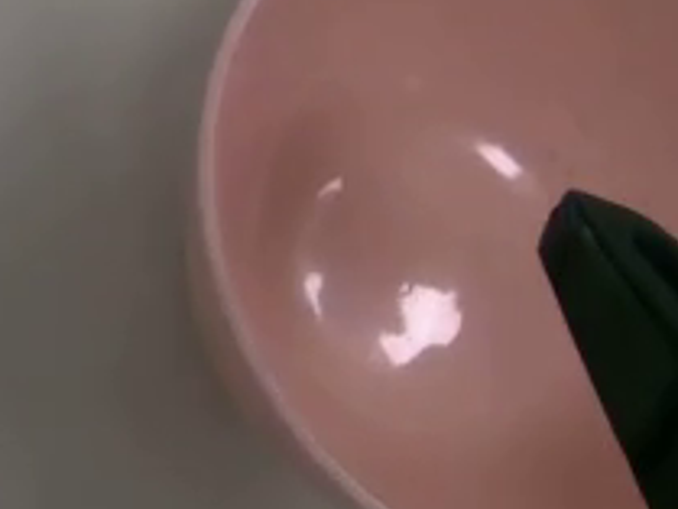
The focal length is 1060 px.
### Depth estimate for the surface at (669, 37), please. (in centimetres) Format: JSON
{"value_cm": 26.3}

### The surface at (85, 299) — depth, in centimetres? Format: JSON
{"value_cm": 24.3}

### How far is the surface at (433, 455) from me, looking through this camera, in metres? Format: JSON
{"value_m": 0.266}

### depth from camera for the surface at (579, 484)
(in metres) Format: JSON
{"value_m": 0.252}

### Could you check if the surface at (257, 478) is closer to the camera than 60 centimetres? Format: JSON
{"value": true}

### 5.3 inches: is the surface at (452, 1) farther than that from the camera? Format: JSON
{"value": true}

